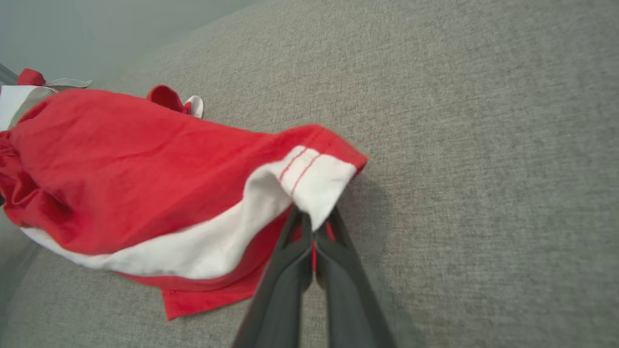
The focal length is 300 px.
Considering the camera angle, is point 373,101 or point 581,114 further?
point 373,101

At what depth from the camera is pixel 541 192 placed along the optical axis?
0.307ft

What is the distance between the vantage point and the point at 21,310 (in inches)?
7.16

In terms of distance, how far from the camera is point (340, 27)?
18.2 centimetres

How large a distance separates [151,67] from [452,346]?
328 mm

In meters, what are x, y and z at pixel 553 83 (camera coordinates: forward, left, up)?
(0.110, -0.091, 0.034)

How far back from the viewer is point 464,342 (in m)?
0.083

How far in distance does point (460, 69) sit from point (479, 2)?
0.049 m

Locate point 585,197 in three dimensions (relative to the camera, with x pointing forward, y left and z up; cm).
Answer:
(8.8, -8.4, -0.7)

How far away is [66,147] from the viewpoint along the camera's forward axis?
0.142 metres

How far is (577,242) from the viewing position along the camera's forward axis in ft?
0.274

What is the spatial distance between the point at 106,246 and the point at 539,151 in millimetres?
167

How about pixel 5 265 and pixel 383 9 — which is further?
pixel 5 265

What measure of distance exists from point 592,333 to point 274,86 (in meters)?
0.168

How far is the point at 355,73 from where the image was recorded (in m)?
0.154

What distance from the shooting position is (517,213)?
9.3 cm

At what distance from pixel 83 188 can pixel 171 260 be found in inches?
2.28

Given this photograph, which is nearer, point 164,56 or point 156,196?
point 156,196

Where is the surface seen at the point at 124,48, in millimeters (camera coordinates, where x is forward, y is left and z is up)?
(637, 408, 277)

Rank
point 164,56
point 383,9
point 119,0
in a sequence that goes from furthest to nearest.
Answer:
point 119,0
point 164,56
point 383,9

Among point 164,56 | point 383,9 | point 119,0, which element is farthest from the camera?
point 119,0

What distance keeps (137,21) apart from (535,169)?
2.334 feet

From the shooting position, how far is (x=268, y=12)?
9.70 inches
